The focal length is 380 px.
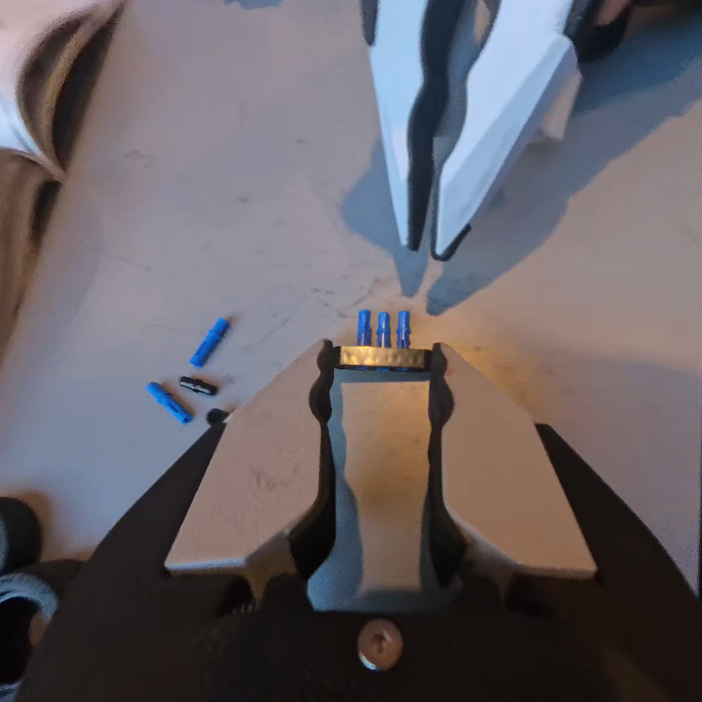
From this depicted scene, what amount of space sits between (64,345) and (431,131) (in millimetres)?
185

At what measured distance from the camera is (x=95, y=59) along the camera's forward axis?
25.4cm

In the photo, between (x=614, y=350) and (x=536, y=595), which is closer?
(x=536, y=595)

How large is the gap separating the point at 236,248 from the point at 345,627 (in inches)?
6.85

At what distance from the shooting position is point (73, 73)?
253 mm

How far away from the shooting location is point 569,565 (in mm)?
57

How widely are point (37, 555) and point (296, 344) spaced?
13.2 cm

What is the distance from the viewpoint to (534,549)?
60 mm

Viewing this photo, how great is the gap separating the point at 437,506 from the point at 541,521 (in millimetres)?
19

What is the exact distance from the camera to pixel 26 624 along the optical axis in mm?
145

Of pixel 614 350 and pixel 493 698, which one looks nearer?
pixel 493 698

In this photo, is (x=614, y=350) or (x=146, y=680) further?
(x=614, y=350)

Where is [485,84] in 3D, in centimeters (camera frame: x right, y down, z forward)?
(4.0, -7.5, 11.1)

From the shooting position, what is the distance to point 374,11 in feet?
0.428

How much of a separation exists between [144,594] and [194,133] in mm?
227

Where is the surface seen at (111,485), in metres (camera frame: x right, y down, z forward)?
(-0.098, 0.057, 0.162)

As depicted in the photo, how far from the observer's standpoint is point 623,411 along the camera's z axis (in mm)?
133

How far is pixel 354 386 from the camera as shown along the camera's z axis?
0.157 m

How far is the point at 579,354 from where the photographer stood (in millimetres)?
143

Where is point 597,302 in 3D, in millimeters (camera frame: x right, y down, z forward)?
(103, -19, 149)

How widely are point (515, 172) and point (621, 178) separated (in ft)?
0.152
